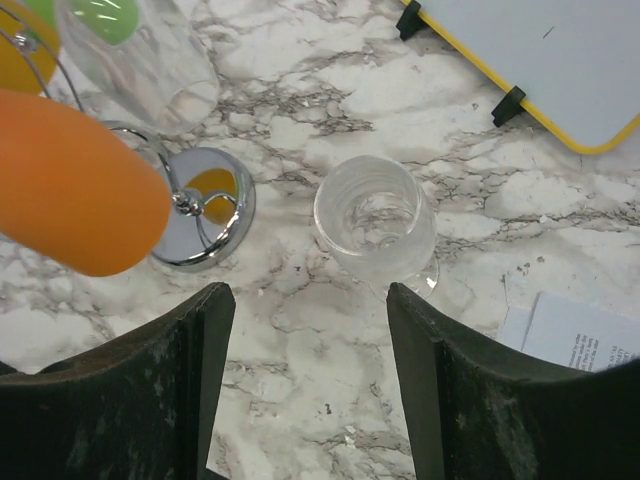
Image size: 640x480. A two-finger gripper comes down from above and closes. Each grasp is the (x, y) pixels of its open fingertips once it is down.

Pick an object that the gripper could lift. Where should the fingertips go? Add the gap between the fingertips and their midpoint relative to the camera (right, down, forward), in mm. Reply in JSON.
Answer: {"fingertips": [[315, 254], [437, 192]], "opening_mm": 80, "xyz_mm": [31, -11, 232]}

